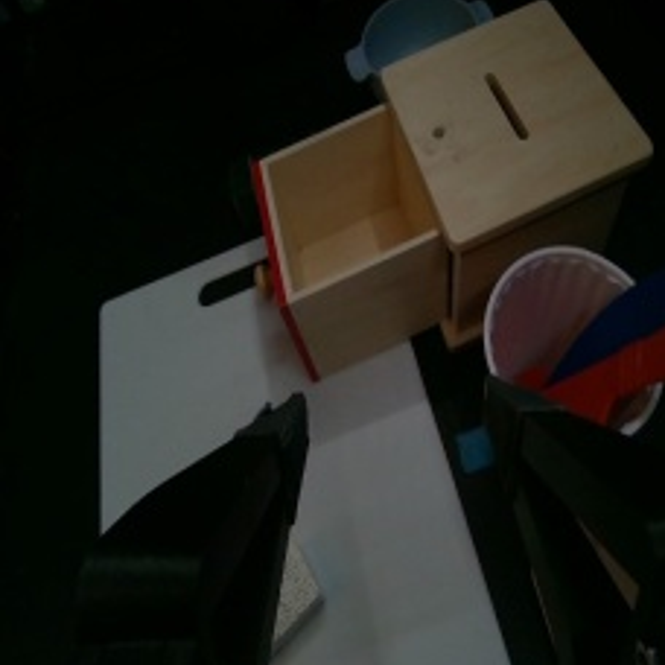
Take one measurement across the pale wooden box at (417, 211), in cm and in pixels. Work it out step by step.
True size ~ 26.2 cm
Edges: (280, 308), (605, 81)
Size in pixels = sqrt((605 - 280)**2 + (308 - 81)**2) = 396 px
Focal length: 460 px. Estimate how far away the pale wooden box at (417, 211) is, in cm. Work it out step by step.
Depth = focal length * true size / size in pixels = 460 * 26.2 / 396 = 30.4 cm
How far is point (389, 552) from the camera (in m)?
0.335
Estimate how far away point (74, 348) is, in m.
0.444
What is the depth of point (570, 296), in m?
0.294
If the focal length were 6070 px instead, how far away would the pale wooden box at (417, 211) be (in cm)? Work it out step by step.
Depth = focal length * true size / size in pixels = 6070 * 26.2 / 396 = 401.6 cm
